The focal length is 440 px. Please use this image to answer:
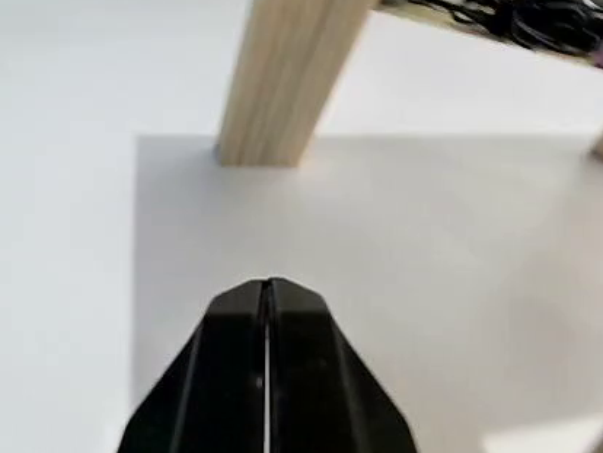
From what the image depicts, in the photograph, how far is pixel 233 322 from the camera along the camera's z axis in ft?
0.252

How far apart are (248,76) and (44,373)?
12.8 cm

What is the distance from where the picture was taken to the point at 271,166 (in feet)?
0.678

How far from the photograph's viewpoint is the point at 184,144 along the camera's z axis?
0.697ft

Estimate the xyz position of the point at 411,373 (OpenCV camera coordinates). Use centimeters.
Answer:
(3.2, 4.3, 12.7)

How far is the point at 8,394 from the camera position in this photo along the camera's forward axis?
10.1 centimetres

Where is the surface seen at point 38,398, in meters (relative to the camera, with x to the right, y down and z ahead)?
(-0.065, 0.042, 0.102)

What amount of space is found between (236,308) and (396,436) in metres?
0.036

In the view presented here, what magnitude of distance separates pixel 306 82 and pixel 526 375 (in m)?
0.131

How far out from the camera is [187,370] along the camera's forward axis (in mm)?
67

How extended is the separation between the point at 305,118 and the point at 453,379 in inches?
4.71

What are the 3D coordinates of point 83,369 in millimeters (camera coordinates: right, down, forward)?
(-58, 38, 110)

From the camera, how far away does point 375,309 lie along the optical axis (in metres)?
0.146

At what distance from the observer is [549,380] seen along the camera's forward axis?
13.4 centimetres

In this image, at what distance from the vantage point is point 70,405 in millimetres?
102

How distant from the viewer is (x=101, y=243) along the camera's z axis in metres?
0.150

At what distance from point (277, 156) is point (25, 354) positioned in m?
0.130

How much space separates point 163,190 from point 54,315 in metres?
0.073
